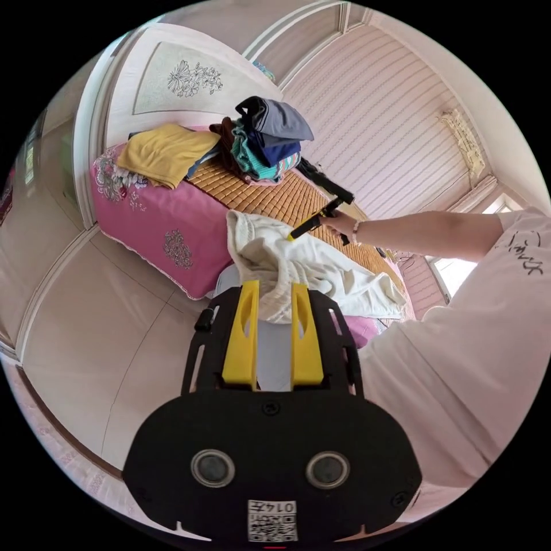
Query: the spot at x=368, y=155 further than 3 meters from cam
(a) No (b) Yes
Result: a
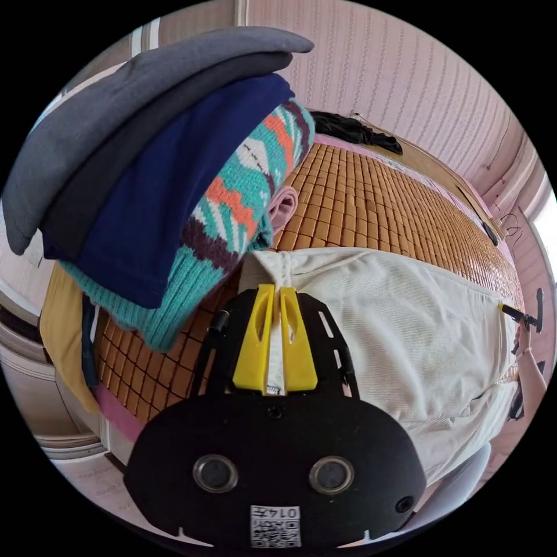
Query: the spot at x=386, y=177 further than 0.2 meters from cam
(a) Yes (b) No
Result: a
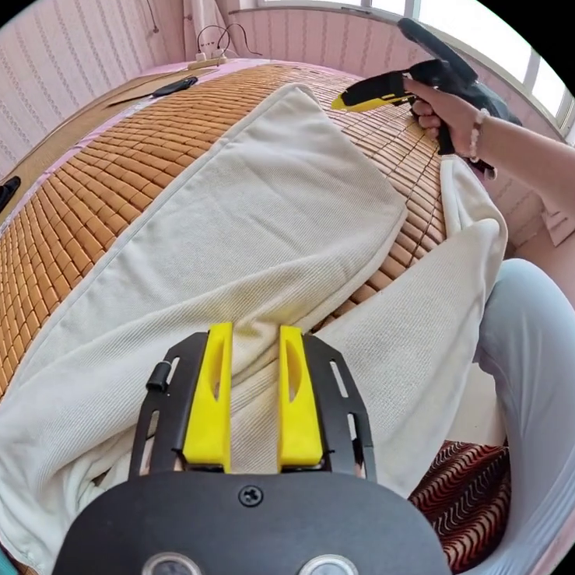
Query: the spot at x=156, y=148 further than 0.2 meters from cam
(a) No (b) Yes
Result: b
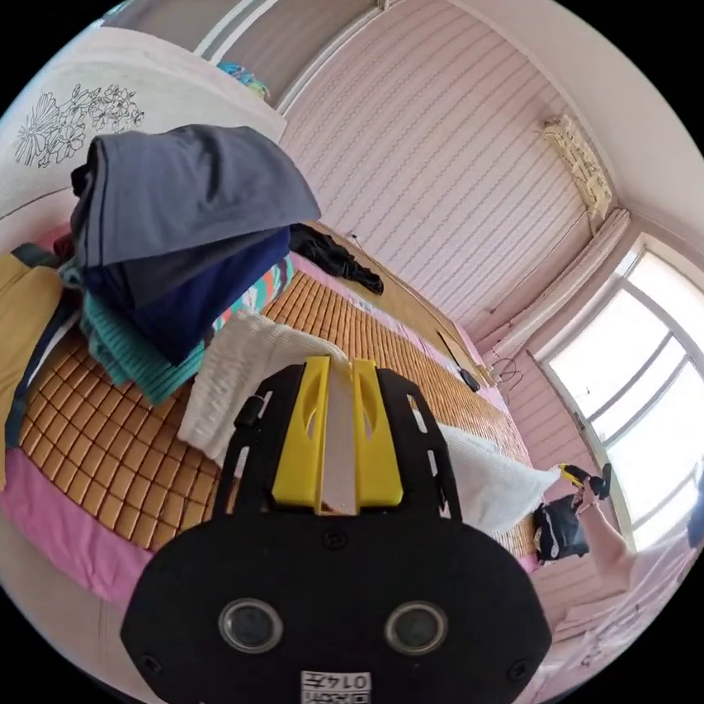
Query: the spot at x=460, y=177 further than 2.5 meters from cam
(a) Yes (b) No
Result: b
